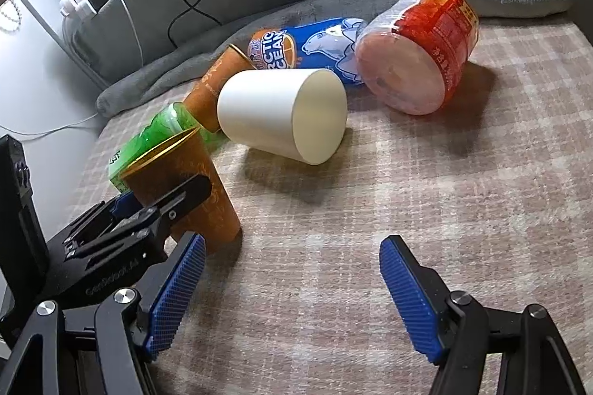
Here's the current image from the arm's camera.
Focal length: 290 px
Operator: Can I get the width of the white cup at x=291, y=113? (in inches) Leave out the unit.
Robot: 2.5
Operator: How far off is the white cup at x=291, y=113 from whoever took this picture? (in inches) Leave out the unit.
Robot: 7.6
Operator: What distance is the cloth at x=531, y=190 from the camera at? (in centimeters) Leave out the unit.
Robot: 14.6
